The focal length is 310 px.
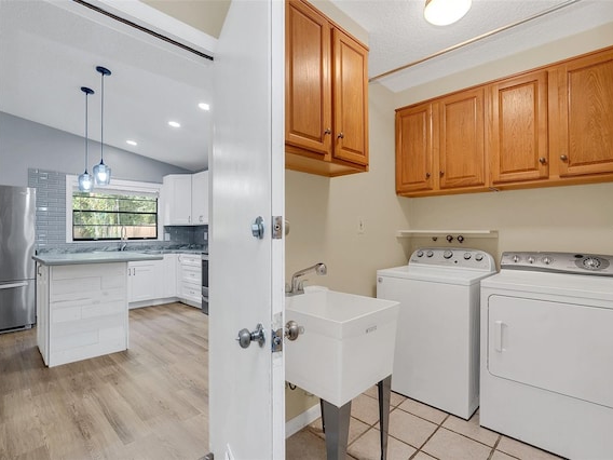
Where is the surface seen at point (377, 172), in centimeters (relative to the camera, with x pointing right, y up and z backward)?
(59, 49, -257)

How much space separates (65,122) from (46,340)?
3190 millimetres

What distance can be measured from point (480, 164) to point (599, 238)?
0.89m

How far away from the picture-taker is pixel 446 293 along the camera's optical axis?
2.06 meters

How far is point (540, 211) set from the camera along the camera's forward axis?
2.29m

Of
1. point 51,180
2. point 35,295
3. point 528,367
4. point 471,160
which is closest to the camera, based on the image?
point 528,367

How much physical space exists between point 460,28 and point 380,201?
1.30 meters

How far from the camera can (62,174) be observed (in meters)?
4.77

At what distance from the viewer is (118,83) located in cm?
321

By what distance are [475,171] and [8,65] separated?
14.1 ft

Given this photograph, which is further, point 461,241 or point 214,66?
point 461,241

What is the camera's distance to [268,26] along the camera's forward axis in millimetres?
855

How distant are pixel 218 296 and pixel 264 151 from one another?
0.80 meters

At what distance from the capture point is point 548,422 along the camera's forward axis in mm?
1708

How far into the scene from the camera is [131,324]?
164 inches

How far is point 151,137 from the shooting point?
15.3 ft

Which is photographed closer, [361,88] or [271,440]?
[271,440]

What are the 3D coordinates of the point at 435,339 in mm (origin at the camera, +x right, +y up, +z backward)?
(888, -754, -2109)

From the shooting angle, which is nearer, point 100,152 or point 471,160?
point 471,160

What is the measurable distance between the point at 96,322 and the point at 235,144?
2916 millimetres

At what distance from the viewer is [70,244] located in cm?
487

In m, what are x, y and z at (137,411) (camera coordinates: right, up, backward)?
(-1.15, -1.24, -2.09)

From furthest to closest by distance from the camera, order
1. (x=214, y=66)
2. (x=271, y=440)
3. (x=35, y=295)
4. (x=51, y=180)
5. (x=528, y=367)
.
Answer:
(x=51, y=180), (x=35, y=295), (x=528, y=367), (x=214, y=66), (x=271, y=440)
